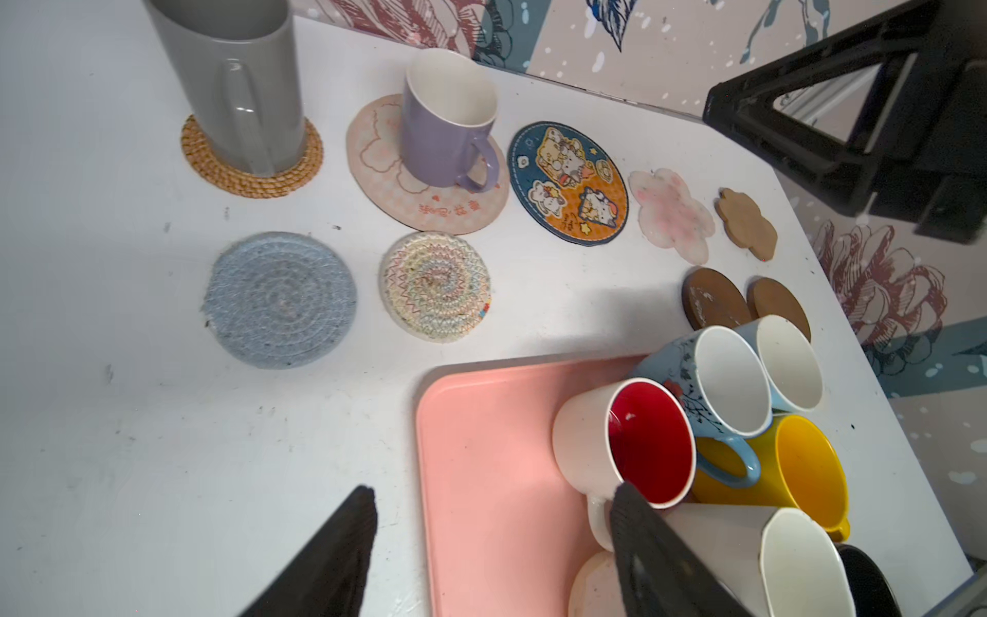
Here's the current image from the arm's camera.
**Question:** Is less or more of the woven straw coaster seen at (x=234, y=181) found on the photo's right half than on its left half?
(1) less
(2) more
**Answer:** (1) less

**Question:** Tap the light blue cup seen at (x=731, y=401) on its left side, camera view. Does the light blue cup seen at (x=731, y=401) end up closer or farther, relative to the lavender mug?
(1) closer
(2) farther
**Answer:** (2) farther

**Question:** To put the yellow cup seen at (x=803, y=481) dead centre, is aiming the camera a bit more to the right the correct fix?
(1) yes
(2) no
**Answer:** (1) yes

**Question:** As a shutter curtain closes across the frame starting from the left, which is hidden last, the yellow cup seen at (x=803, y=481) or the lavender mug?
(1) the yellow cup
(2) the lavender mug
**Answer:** (1) the yellow cup

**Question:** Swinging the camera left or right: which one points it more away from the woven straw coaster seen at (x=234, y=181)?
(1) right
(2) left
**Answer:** (1) right

